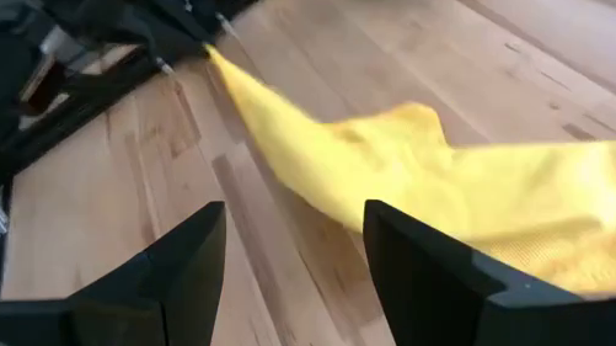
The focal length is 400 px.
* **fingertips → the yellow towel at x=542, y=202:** 239 mm
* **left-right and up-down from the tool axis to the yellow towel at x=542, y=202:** 179 mm to the right, 71 mm down
